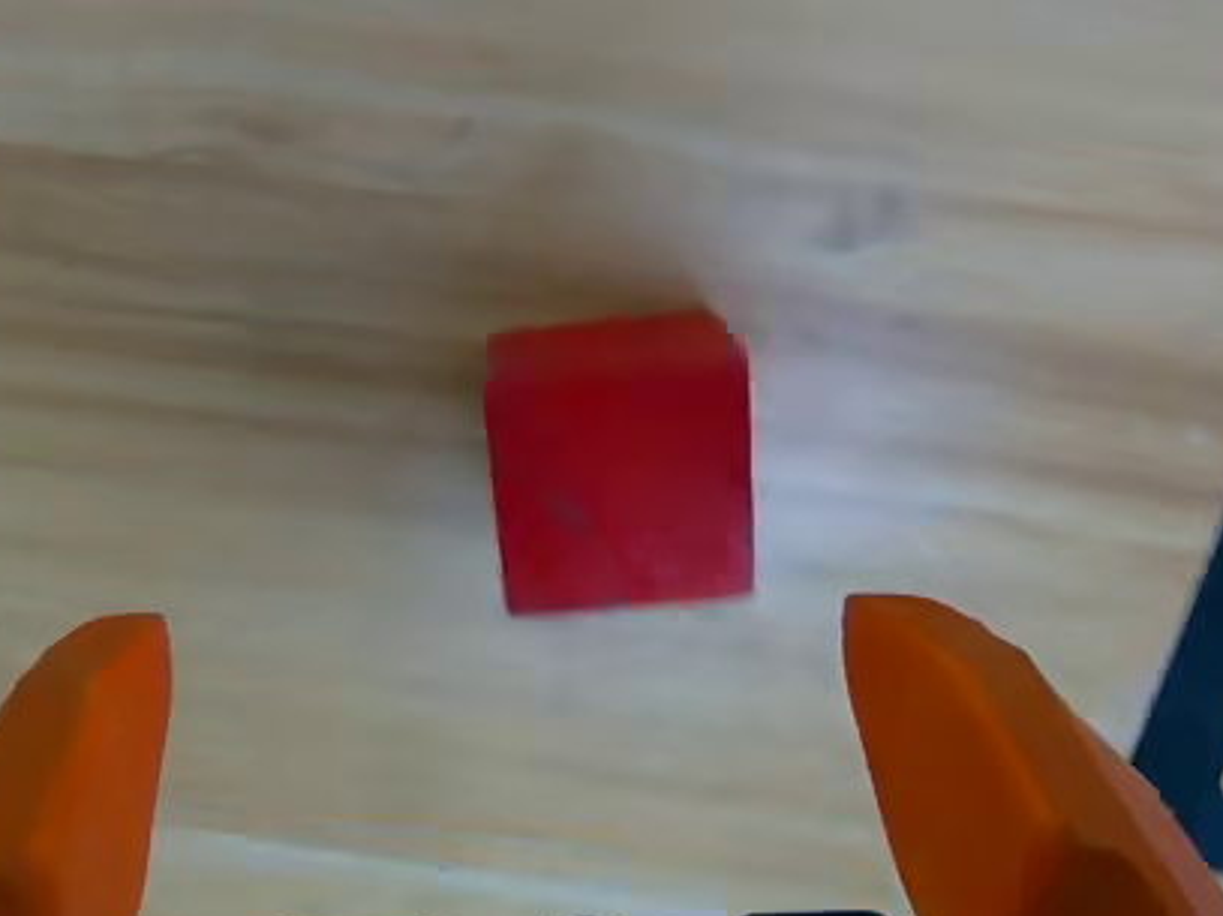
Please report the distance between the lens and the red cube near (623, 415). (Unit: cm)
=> 17.7cm
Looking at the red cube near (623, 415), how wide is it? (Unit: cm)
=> 3.9cm
